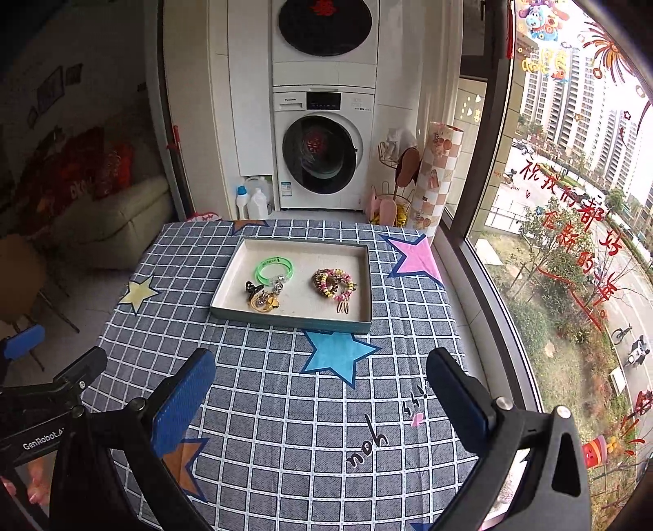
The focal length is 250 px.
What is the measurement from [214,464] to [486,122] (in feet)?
4.783

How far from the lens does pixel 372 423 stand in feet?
1.048

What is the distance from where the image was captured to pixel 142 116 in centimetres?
115.0

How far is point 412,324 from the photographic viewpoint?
44.4 cm

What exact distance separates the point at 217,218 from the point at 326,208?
74.2 cm

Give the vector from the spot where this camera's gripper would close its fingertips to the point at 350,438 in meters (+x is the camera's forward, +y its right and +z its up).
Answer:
(0.175, 0.043, -0.191)

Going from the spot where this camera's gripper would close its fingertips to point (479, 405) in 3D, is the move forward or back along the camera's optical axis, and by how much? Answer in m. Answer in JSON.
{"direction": "back", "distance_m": 0.064}

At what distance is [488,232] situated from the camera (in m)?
1.107

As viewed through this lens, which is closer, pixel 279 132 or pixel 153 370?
pixel 153 370

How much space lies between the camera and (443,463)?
262 mm

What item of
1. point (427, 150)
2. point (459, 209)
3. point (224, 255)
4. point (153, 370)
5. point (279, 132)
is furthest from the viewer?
point (279, 132)

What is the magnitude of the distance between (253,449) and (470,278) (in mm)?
1202

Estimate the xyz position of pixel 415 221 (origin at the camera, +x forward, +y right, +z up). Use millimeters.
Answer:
(1229, 502, 301)

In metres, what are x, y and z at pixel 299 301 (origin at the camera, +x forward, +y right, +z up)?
(0.478, -0.039, -0.042)

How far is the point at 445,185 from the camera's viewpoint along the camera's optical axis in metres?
1.036

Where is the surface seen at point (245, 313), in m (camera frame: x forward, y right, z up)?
(0.420, -0.128, -0.059)

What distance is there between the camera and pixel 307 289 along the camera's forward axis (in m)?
0.497

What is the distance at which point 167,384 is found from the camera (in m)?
0.078

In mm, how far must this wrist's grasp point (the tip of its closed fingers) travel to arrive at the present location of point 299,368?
280

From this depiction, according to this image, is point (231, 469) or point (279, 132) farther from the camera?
point (279, 132)

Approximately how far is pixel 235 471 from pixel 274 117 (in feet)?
5.201

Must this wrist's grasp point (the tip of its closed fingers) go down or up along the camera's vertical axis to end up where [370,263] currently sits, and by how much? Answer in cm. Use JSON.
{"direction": "up", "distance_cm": 7.2}

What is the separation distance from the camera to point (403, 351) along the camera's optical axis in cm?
40.3

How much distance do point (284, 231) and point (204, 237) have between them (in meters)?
0.225

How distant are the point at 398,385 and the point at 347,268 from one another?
0.273m

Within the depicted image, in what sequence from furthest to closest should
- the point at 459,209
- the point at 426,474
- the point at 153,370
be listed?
the point at 459,209
the point at 153,370
the point at 426,474

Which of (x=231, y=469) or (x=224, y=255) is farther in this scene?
(x=224, y=255)
